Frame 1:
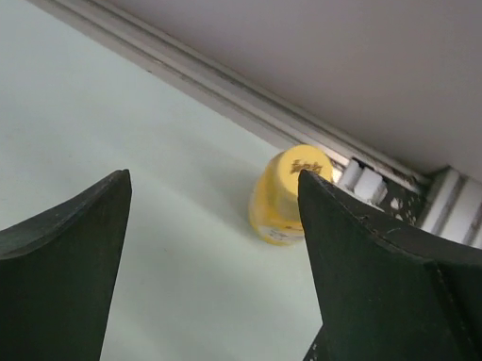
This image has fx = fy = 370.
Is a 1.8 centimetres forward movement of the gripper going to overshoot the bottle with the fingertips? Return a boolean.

False

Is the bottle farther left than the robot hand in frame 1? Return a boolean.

False

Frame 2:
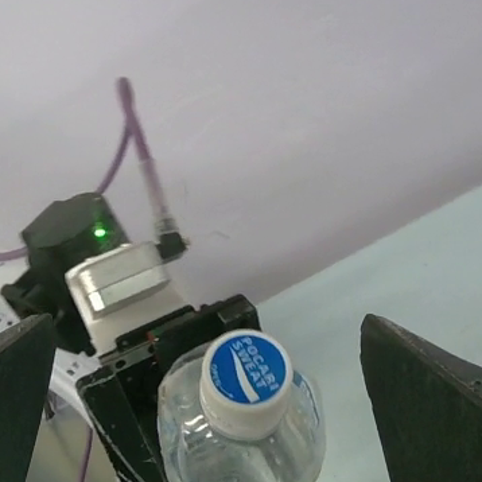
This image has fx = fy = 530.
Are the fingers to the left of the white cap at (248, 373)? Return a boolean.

True

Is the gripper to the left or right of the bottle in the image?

Left

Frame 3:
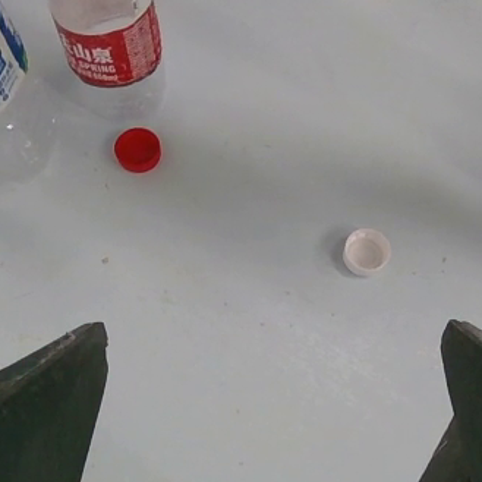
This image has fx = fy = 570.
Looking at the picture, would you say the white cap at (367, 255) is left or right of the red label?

Right

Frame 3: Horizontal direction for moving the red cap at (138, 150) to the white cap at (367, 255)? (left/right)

Right

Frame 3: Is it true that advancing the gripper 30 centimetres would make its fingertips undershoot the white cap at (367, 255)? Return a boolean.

False

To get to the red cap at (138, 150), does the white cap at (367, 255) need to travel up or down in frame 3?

Up

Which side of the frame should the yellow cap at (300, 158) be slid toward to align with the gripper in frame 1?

Left

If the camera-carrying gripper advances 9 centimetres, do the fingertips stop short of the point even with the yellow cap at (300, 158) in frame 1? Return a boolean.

False

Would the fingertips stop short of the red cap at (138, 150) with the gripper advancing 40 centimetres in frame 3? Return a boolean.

False

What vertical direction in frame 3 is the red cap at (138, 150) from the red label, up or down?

Down

